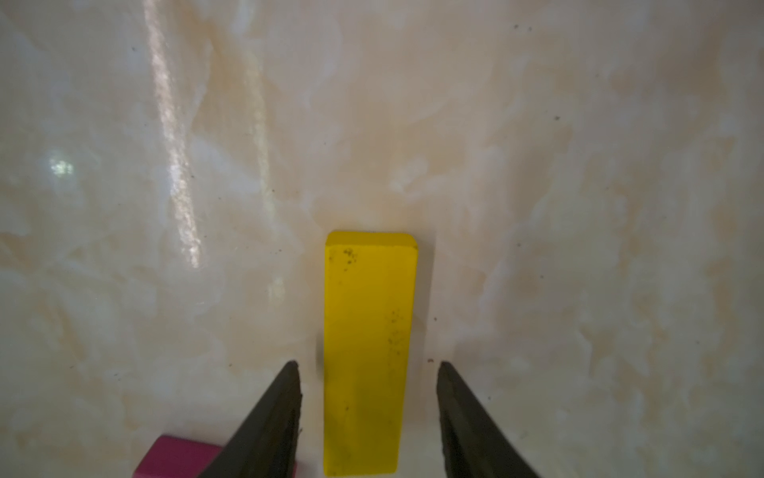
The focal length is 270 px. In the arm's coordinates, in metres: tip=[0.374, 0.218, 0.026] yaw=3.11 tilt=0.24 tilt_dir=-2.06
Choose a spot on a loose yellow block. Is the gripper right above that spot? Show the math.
Loose yellow block: pixel (368, 310)
Where the gripper would land: (375, 377)
Gap right in the picture ≈ -0.003 m
Gap up in the picture ≈ 0.026 m
Picture right, in the arm's axes = (cos(yaw), sin(yaw)) = (cos(3.11), sin(3.11)) = (-1.000, 0.032)
Picture up, in the arm's axes = (-sin(yaw), cos(yaw)) = (-0.032, -1.000)
Move = gap right × picture right + gap up × picture up = -0.003 × (-1.000, 0.032) + 0.026 × (-0.032, -1.000) = (0.002, -0.026) m
Goal = tip + move = (0.374, 0.218) + (0.002, -0.026) = (0.376, 0.192) m
Length of the move = √(0.002² + (-0.026)²) = 0.026 m
Lined up (within 0.02 m)? 0.026 ≥ 0.02, so no
